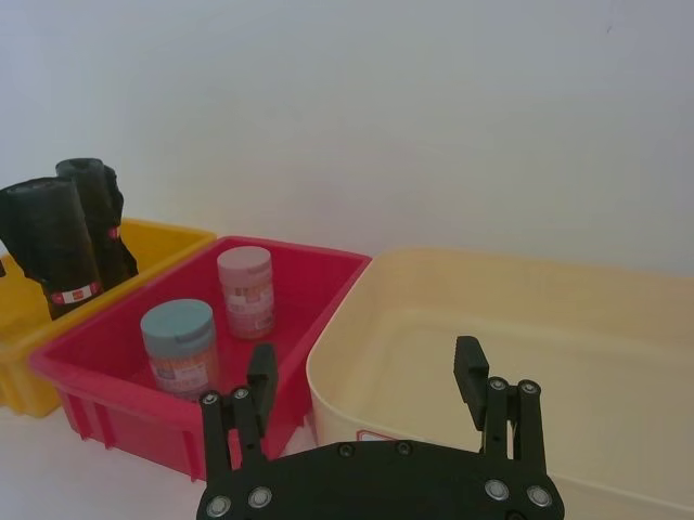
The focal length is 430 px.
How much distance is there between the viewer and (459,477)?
0.105 m

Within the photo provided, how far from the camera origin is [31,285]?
45.5 cm

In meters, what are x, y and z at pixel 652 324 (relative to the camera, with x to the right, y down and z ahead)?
(0.284, 0.060, 0.394)

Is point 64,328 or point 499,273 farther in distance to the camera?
point 499,273

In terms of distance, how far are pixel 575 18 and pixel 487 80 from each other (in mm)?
86

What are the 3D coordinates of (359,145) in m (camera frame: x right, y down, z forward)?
(0.012, -0.131, 0.487)

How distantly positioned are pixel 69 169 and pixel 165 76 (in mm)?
205

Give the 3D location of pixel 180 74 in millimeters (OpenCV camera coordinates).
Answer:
(-208, -230, 523)

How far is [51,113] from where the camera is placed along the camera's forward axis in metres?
0.620

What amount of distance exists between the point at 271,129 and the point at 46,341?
1.071ft

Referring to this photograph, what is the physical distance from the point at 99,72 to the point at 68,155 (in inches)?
6.06

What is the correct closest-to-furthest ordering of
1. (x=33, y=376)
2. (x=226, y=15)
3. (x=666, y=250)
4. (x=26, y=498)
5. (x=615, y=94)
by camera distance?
(x=26, y=498) < (x=33, y=376) < (x=615, y=94) < (x=666, y=250) < (x=226, y=15)

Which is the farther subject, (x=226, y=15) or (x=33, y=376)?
(x=226, y=15)

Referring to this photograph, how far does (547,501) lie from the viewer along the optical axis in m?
0.099

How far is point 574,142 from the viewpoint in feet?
1.360

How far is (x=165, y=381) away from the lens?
303 mm

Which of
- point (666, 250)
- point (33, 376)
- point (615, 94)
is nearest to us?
point (33, 376)

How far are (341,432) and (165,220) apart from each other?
1.653 feet

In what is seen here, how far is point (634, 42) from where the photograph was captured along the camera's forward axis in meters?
0.368

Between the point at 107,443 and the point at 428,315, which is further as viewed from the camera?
the point at 428,315

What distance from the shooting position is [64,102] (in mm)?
604

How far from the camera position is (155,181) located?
607mm

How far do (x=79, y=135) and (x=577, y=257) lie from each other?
2.254 feet
